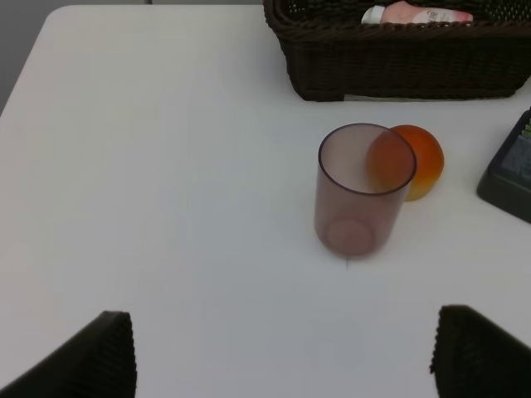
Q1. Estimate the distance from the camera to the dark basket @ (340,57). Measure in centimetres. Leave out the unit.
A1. 47.2

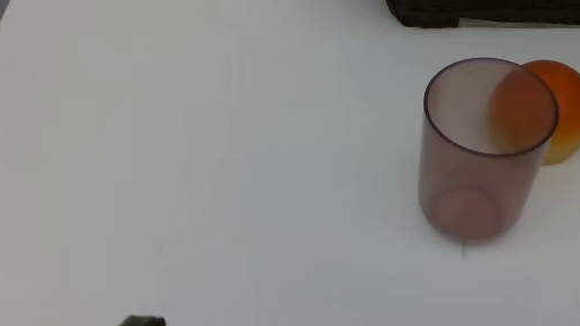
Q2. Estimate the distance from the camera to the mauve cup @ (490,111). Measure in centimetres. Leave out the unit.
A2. 40.6

